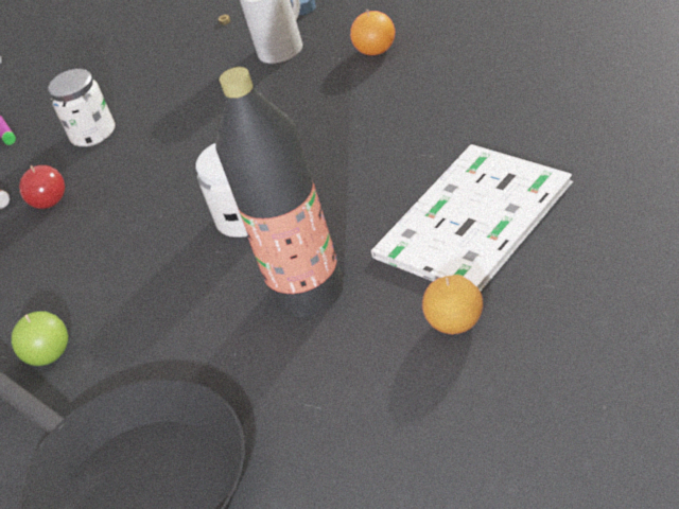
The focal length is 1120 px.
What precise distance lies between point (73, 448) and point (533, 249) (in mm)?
562

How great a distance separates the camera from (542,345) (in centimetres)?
119.7

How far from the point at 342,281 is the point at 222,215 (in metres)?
0.19

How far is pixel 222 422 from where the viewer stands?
118.4 cm

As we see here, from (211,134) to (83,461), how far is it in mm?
573

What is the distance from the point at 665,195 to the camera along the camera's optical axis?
1320 mm

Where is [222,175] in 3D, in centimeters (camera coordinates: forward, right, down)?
(137.0, -14.3, -9.6)

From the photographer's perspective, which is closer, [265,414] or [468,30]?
[265,414]

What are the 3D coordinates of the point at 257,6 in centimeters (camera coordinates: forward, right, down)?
(165.2, -12.1, -36.4)

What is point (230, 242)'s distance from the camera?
56.47 inches

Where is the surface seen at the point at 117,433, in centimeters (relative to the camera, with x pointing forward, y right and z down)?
(123.3, -24.4, 19.6)

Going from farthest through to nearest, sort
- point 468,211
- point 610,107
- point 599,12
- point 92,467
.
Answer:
point 599,12
point 610,107
point 468,211
point 92,467

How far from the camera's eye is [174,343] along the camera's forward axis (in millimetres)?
1324

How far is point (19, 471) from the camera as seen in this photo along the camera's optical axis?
1.23m

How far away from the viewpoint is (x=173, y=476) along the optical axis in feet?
3.85

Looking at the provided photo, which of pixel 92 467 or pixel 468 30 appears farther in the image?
pixel 468 30

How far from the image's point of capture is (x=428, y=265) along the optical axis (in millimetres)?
1306

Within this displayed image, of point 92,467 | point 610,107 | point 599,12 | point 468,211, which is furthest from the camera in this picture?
point 599,12

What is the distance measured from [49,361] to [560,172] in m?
0.65

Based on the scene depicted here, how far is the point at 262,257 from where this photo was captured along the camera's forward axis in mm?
1258

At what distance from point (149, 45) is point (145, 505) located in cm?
92.1

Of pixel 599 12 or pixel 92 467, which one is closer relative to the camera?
pixel 92 467

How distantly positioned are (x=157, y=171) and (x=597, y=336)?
0.69 meters
